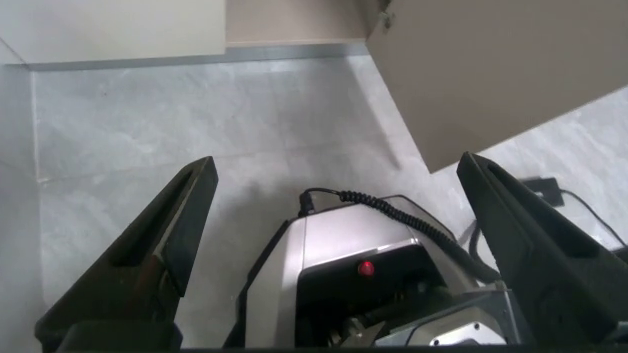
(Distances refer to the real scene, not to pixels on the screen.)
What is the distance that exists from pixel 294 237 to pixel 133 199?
426 mm

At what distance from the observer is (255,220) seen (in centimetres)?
81.4

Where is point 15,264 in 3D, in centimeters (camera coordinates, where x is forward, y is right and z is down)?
(59.4, -55.3, 16.3)

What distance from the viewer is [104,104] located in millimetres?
783

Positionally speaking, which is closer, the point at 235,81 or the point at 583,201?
the point at 235,81

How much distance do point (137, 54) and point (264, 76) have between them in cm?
32.4

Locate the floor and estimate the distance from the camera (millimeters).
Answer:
(246, 106), 883 millimeters

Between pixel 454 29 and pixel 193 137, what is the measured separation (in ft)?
2.088

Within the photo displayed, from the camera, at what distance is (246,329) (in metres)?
0.532

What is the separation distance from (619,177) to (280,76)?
4.260 feet

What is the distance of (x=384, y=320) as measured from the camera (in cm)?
50.9

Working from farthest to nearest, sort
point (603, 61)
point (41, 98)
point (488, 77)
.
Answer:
point (41, 98) > point (488, 77) > point (603, 61)

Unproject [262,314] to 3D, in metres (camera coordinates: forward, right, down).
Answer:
(0.534, -0.086, 0.228)

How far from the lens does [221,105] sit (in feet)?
2.839

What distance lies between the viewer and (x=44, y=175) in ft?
2.333

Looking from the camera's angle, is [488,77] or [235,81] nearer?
[488,77]

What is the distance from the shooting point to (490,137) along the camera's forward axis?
2.084 feet

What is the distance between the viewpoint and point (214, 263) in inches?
30.14
